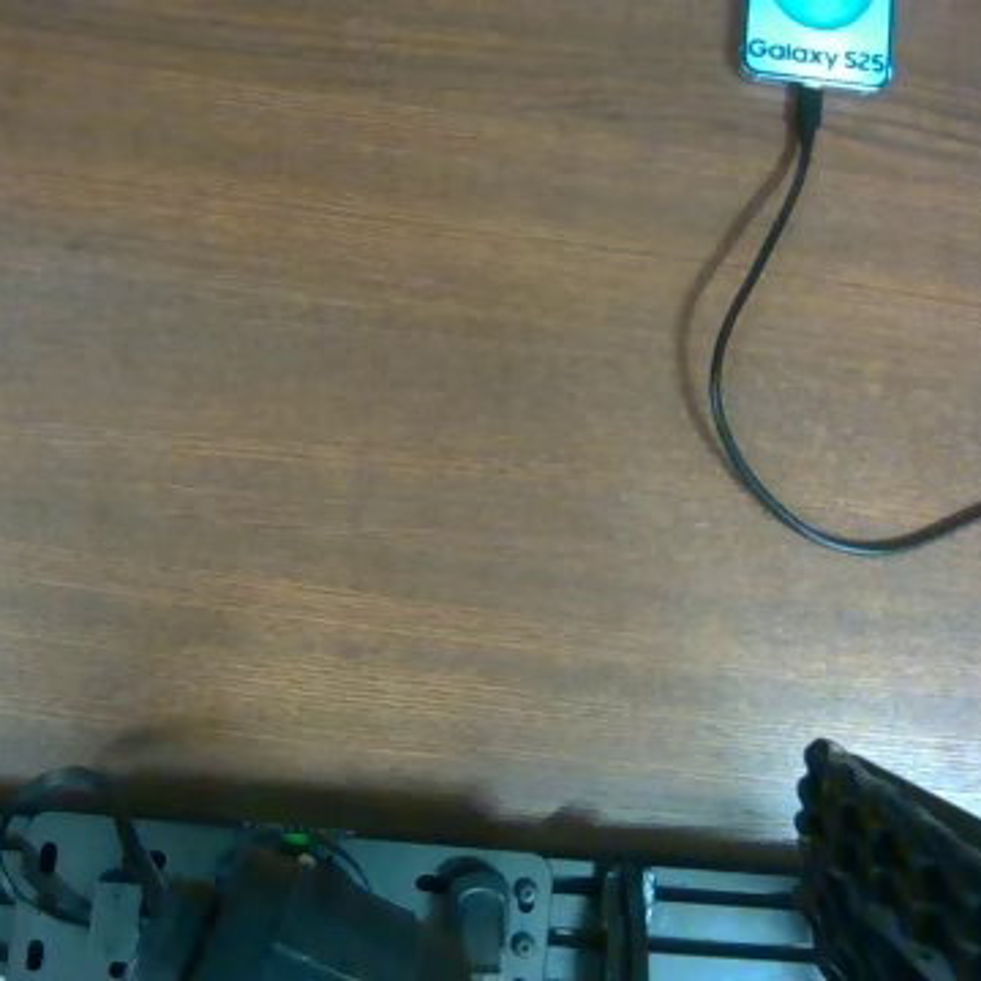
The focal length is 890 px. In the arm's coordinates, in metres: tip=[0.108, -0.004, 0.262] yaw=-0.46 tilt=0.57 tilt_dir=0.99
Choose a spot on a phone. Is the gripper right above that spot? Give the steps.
Phone: at (816, 42)
Spot straight below the gripper: (337, 645)
Offset right in the image ≈ 0.213 m
Offset up in the image ≈ 0.274 m
Image right, in the arm's axes = (cos(yaw), sin(yaw)) = (cos(-0.46), sin(-0.46)) = (0.896, -0.444)
Image up, in the arm's axes = (-sin(yaw), cos(yaw)) = (0.444, 0.896)
Move = offset right × image right + offset up × image up = 0.213 × (0.896, -0.444) + 0.274 × (0.444, 0.896) = (0.313, 0.151) m
Goal = tip + move = (0.108, -0.004) + (0.313, 0.151) = (0.421, 0.147) m
Distance to move = √(0.313² + 0.151²) = 0.348 m
Lined up (within 0.02 m)? 0.348 ≥ 0.02, so no
